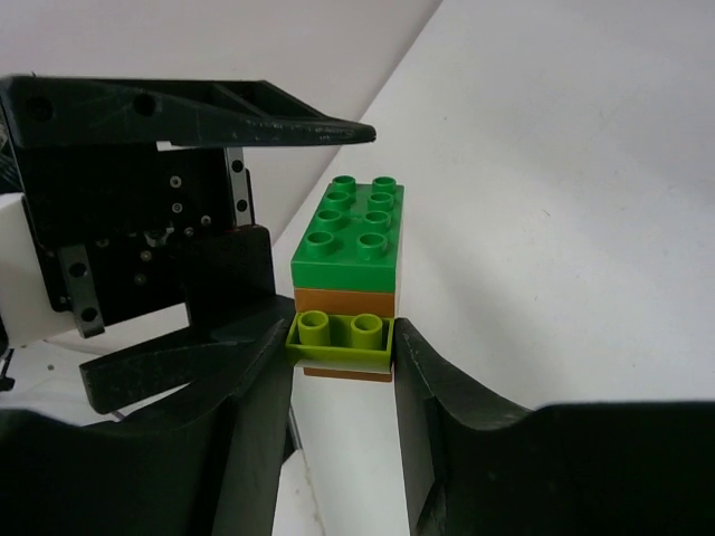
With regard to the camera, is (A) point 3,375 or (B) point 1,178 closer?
(B) point 1,178

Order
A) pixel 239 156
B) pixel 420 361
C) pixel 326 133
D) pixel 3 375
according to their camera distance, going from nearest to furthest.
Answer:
pixel 420 361 < pixel 326 133 < pixel 239 156 < pixel 3 375

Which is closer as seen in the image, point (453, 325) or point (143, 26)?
point (453, 325)

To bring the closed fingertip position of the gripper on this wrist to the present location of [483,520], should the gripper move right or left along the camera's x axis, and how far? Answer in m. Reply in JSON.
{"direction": "right", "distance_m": 0.020}

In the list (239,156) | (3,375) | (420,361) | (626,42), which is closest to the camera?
(420,361)

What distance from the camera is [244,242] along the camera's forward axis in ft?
0.73

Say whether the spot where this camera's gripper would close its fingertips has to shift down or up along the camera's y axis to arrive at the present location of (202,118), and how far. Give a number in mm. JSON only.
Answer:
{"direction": "up", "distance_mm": 74}

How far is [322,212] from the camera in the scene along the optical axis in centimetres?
15.4

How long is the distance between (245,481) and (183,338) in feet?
0.40

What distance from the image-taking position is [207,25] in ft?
1.89

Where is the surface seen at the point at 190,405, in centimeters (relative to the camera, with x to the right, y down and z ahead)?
(-3.0, 2.4, 7.8)

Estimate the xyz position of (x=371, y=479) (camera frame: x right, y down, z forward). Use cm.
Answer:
(1.3, 22.8, 48.1)

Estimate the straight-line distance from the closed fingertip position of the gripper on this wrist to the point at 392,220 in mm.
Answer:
41

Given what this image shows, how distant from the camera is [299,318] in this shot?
5.27 inches

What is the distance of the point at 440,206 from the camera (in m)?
0.52

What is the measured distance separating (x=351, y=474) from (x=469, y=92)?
1.562 ft

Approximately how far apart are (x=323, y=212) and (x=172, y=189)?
0.09m

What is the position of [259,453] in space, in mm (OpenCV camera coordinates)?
(-21, 38, 92)

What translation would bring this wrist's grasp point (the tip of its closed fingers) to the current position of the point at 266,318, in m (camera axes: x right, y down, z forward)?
(-0.038, 0.003, 0.054)

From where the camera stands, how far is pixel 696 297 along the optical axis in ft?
0.99

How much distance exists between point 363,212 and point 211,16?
55.2 centimetres

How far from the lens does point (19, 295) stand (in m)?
0.17

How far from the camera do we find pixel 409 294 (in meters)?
0.52

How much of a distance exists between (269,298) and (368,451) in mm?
330

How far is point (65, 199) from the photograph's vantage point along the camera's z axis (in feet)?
0.55

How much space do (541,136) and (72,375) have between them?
56.6cm

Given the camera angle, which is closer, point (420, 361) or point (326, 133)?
point (420, 361)
